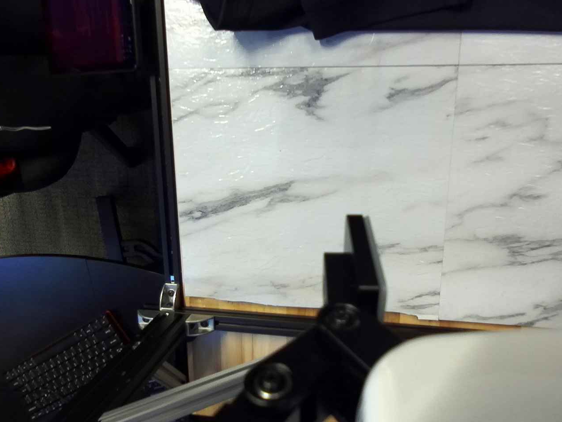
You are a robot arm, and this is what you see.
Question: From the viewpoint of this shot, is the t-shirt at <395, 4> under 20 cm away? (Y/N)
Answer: N

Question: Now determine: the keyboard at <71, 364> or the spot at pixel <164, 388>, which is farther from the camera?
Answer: keyboard at <71, 364>

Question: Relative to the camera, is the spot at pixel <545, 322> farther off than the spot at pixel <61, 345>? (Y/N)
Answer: N

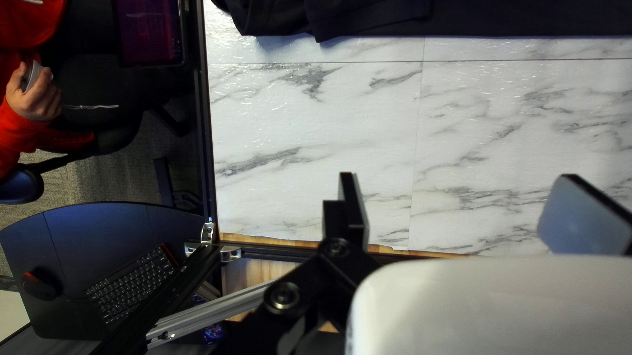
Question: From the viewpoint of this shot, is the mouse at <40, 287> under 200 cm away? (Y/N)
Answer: Y

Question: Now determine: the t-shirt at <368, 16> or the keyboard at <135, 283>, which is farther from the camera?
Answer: keyboard

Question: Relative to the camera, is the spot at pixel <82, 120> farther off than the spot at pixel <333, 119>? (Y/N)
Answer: Y

